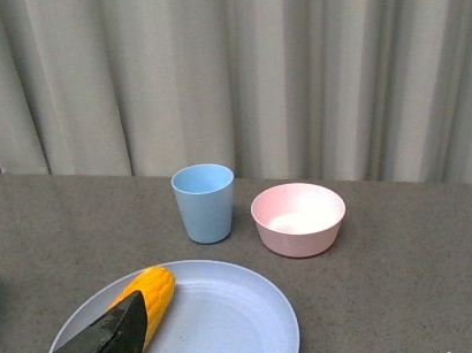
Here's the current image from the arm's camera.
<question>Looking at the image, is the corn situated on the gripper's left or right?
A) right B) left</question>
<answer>B)</answer>
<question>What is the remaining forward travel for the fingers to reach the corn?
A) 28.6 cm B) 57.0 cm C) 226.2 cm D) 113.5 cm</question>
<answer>A)</answer>
